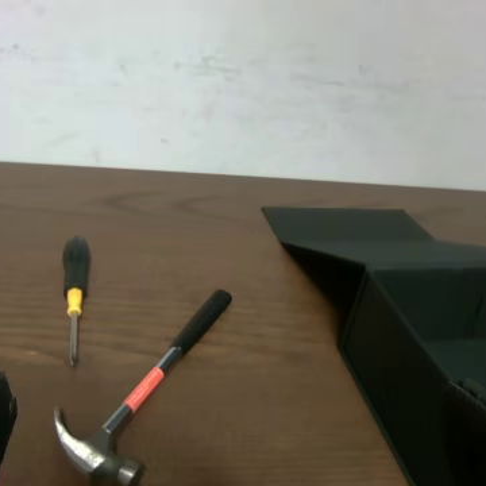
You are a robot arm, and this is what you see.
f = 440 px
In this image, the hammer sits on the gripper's left.
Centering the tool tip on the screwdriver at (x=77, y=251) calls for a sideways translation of 13.9 centimetres left.
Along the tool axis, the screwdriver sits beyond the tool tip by 28.6 centimetres.
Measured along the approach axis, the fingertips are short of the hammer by 9.0 centimetres.
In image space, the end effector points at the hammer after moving down.
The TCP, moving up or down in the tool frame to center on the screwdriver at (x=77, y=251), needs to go 11.1 centimetres down.
